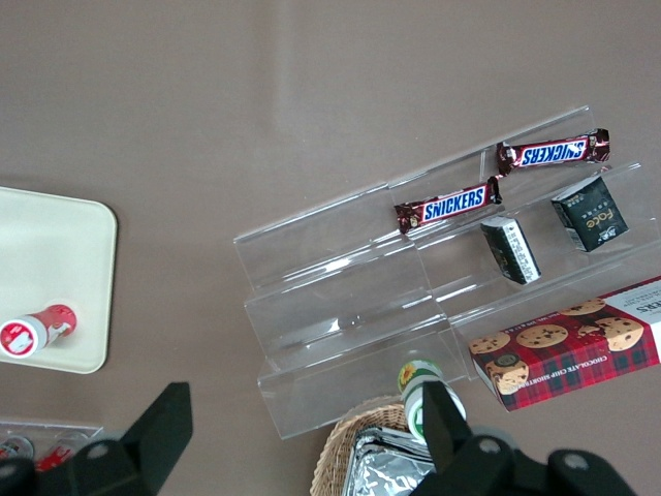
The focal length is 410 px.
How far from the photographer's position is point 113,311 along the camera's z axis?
588mm

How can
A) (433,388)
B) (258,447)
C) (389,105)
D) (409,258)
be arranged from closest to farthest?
(433,388) < (409,258) < (389,105) < (258,447)

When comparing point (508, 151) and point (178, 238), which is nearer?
point (508, 151)

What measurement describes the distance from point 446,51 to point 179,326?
1.736ft

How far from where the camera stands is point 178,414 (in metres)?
0.129

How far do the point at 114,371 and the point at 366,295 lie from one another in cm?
38.4

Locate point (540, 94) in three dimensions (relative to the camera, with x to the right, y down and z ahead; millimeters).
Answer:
(272, -201, 551)

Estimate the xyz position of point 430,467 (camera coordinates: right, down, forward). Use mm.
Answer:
(121, 290, 537)

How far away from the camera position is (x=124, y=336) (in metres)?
0.593

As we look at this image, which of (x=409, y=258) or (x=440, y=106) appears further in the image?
(x=440, y=106)

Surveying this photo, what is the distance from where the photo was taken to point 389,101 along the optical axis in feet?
1.814

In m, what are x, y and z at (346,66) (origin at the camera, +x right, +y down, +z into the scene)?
(0.013, -0.238, 0.547)

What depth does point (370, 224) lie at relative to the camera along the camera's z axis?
57.0 centimetres

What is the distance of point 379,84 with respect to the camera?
1.805 ft

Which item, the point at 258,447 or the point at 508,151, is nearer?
the point at 508,151

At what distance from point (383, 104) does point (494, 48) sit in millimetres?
162

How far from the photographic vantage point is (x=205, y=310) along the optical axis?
1.932 ft

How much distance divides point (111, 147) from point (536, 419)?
71.6 centimetres

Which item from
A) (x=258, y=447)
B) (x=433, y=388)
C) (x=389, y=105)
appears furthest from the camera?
(x=258, y=447)

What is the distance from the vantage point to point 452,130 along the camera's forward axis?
1.826 ft

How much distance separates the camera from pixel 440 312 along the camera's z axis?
1.548 feet

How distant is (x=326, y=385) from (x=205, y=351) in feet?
0.674

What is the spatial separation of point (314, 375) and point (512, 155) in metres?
0.374
